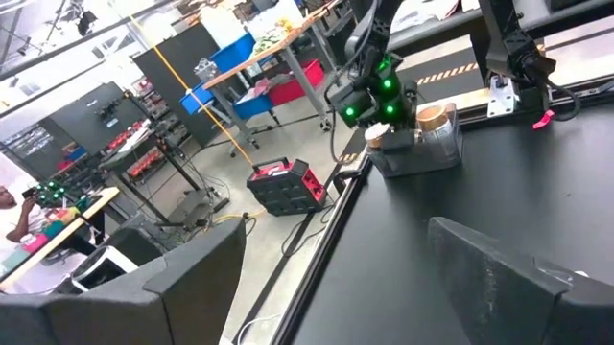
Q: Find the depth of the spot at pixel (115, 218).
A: 107.4 inches
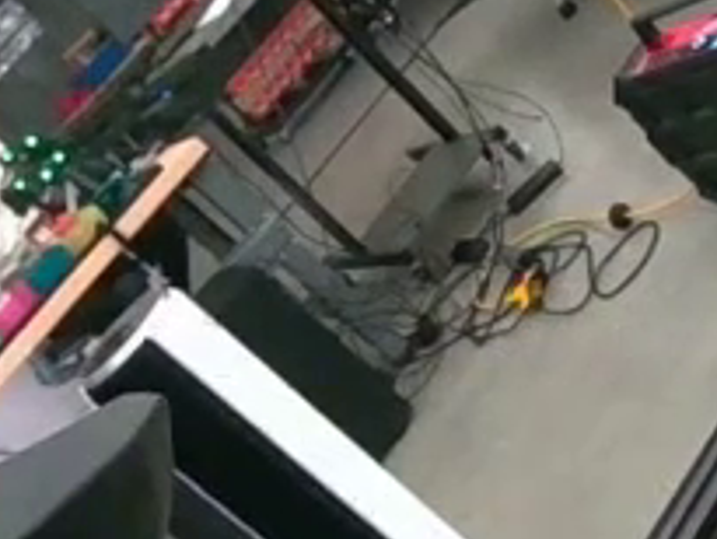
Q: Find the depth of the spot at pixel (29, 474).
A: 3.4 inches
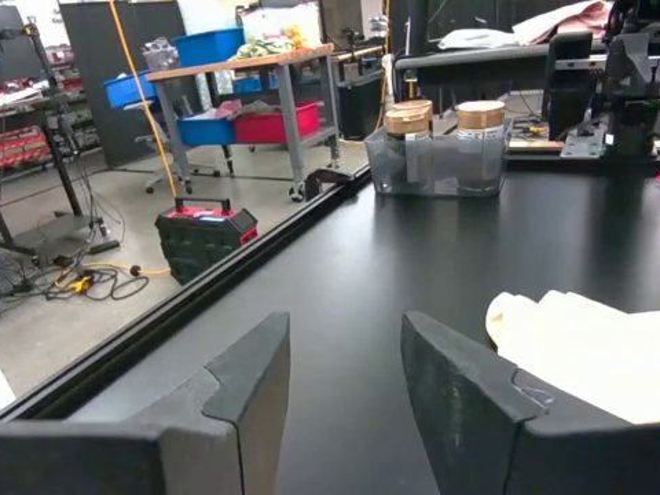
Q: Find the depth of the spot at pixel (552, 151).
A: 28.3 inches
